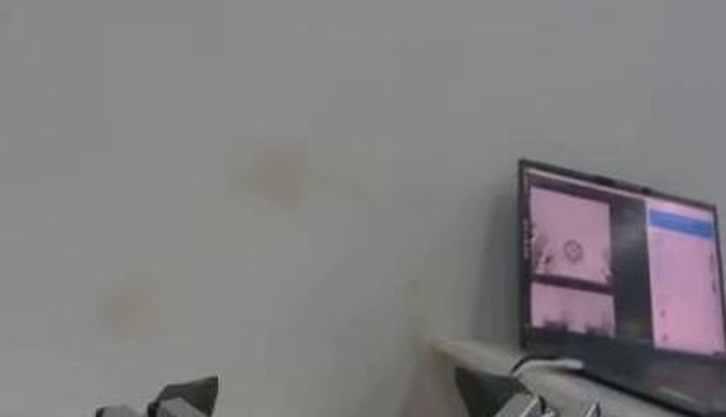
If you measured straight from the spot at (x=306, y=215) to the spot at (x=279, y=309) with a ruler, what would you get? approximately 122 millimeters
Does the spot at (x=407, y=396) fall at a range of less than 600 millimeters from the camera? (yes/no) no
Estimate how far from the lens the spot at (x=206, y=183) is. approximately 692 millimeters
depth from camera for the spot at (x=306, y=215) approximately 736 millimeters
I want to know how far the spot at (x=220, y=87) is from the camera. approximately 703 millimeters
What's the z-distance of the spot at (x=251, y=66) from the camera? approximately 717 millimeters
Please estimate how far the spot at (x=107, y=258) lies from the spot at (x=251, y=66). approximately 286 millimeters
